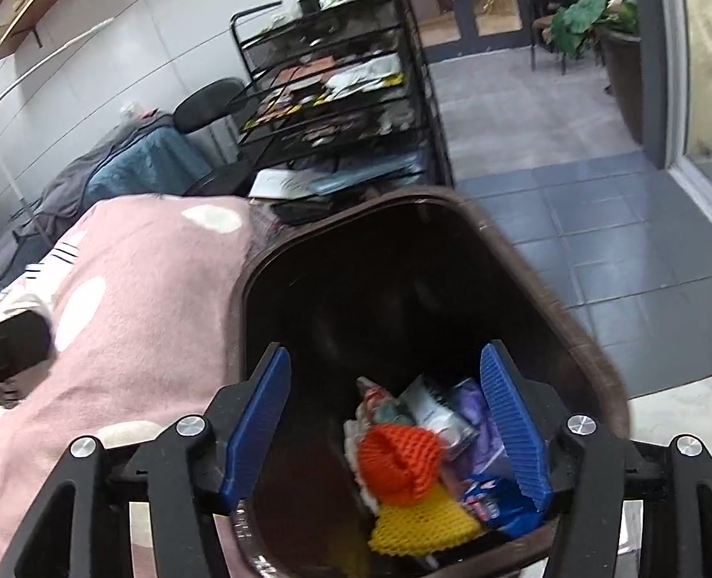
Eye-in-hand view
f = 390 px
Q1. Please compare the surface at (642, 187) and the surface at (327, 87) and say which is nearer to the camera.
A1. the surface at (327, 87)

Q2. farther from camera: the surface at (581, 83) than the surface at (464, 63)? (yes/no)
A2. no

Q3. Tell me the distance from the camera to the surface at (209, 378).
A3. 24.6cm

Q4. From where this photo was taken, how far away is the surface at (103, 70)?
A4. 119.0cm

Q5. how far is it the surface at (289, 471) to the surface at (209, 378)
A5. 8.9cm

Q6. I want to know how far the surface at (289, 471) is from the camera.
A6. 26.2cm

